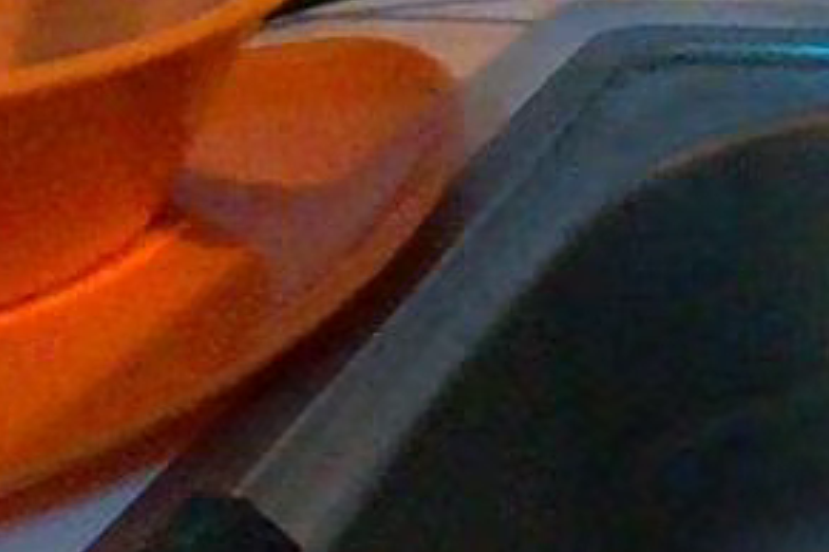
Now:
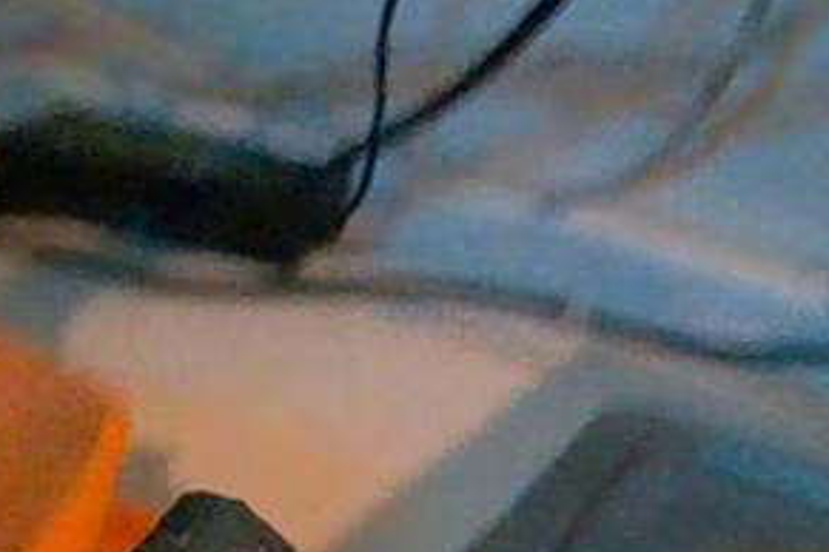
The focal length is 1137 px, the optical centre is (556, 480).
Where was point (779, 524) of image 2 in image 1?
[794, 89]
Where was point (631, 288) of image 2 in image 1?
out of view
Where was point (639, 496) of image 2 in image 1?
[638, 96]
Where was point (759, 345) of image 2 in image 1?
out of view
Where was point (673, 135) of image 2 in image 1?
out of view
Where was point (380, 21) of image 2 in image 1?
out of view
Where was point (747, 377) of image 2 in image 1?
out of view
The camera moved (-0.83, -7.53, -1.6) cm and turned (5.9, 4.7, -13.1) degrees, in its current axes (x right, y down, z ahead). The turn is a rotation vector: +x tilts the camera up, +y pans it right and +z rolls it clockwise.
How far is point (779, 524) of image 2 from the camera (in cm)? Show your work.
In image 1: (794, 89)
Lens distortion: small
With the camera's turn undone = (794, 89) rotated by (-5.9, -4.7, 13.1) degrees = (759, 270)
Parallax in y = 270 − 524 = -254 px
Pixels from centre = 270 − 480 = -210 px
Depth = (focal length × move down − pixels from centre × move ahead) ÷ parallax = (1137 × (-7.53) − (-210) × (-1.6)) ÷ (-254) = (-8561.61 − 336) ÷ (-254) = -8897.61 ÷ (-254) = 35.0 cm
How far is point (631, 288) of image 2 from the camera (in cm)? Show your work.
In image 1: out of view, so can't triangulate
Estimated depth ≈ 43.2 cm
